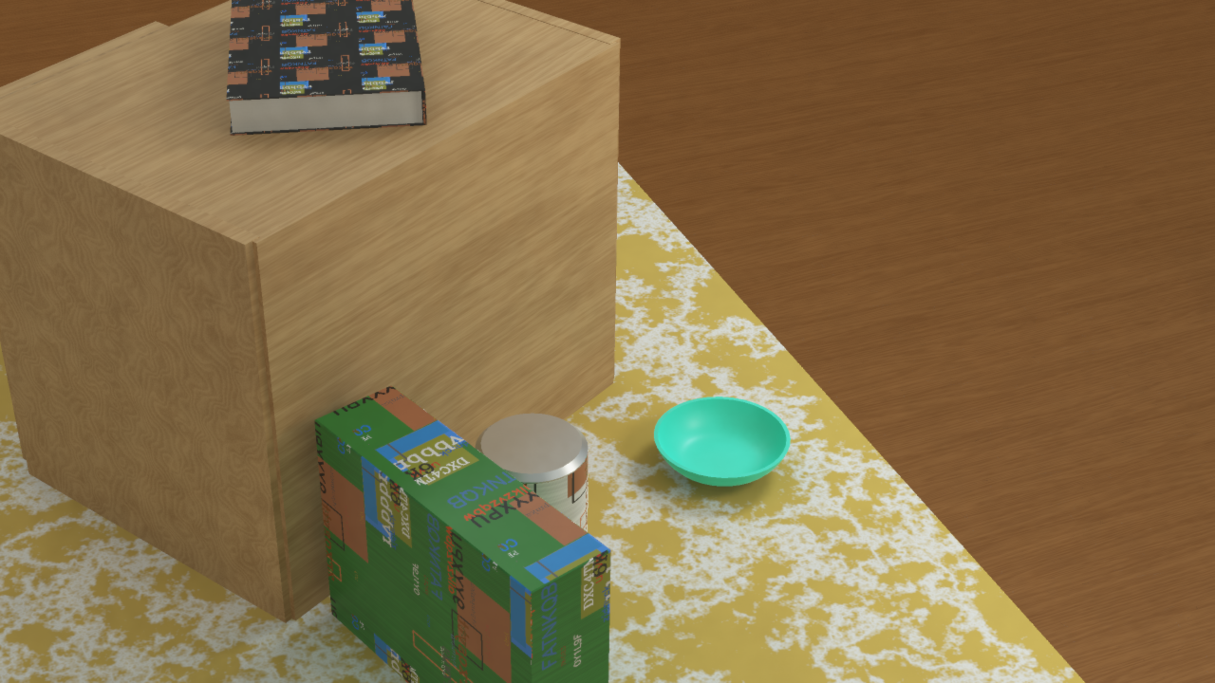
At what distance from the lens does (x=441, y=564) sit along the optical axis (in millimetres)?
1122

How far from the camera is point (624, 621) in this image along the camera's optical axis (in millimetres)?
1271

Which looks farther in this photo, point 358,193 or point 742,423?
point 742,423

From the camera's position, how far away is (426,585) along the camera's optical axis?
114.7 cm

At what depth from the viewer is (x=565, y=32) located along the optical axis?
1353 mm

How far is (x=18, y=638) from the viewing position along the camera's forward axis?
125.0 cm

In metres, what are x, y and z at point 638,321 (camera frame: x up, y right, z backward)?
(0.017, 0.025, -1.575)

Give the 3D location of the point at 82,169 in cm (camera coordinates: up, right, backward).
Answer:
(10.6, -32.3, -117.7)

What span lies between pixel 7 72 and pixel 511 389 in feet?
8.681

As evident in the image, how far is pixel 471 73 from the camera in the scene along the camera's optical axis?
51.03 inches

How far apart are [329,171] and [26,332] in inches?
10.88

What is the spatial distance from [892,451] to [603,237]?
4.622 feet

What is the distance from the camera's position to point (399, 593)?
1181mm

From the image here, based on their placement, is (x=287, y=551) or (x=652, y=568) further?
(x=652, y=568)

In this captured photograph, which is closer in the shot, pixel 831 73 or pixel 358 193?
pixel 358 193

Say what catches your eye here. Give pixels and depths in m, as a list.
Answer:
- bowl (721, 440): 1.433 m

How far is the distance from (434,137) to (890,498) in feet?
1.413

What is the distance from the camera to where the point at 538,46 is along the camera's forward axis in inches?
52.51
